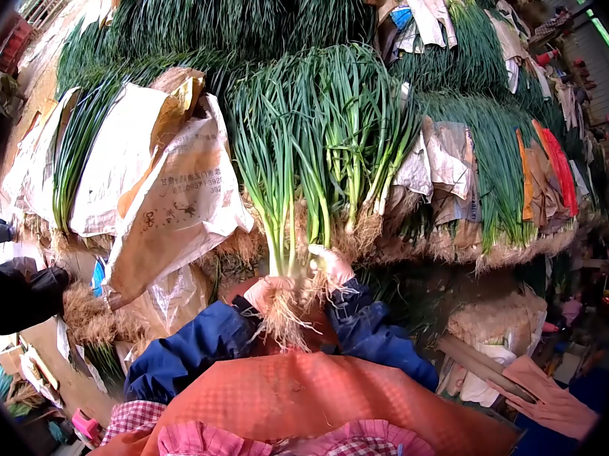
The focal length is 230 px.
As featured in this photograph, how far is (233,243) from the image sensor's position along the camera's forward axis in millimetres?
675

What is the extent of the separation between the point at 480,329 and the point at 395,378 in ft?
4.57

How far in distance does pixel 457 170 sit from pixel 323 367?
2.576ft

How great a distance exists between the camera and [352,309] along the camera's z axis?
1.279 feet

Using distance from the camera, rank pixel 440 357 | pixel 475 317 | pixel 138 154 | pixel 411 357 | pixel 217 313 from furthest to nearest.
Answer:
pixel 440 357
pixel 475 317
pixel 138 154
pixel 217 313
pixel 411 357

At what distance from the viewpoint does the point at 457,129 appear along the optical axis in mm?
847

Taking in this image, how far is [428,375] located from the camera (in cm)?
25.1

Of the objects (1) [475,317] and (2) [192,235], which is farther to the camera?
(1) [475,317]

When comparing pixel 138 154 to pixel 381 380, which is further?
pixel 138 154

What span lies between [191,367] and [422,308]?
144.9cm

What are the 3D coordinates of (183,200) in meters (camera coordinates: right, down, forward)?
(-0.342, -0.075, 0.593)

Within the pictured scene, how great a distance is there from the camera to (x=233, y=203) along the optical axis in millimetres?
641

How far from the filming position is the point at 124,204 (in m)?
0.46

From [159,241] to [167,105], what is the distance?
1.315 feet

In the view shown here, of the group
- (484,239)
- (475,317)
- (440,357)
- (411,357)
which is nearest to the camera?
(411,357)

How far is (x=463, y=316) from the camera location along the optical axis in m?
1.30

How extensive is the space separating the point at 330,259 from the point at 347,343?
0.16m

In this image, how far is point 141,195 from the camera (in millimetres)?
461

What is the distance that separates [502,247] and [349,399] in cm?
101.3

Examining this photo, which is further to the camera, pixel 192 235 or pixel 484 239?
pixel 484 239

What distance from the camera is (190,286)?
1.12 metres

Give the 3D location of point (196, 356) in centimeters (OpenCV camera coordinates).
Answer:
(-15.2, 18.5, 26.9)

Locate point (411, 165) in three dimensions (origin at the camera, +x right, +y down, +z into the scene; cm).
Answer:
(31.2, -17.7, 61.0)
